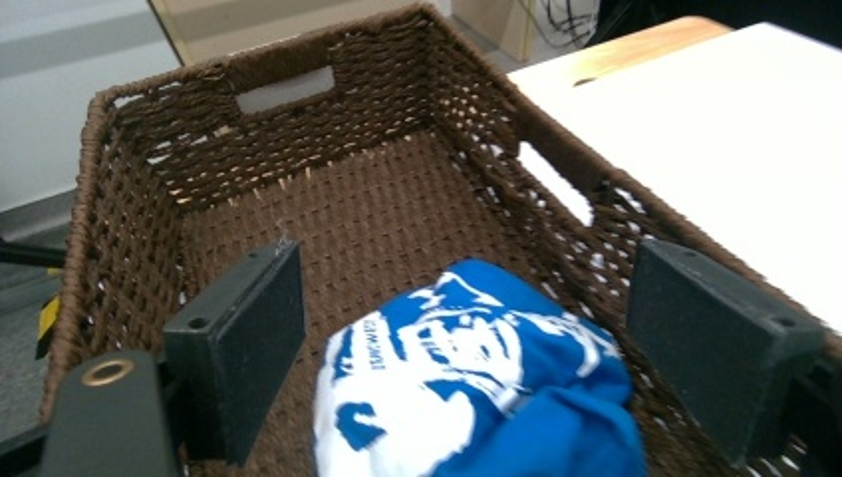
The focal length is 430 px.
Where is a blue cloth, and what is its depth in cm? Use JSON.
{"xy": [477, 396], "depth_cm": 18.4}
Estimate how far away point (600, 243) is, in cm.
24.5
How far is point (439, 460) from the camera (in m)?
0.165
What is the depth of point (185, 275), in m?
0.332
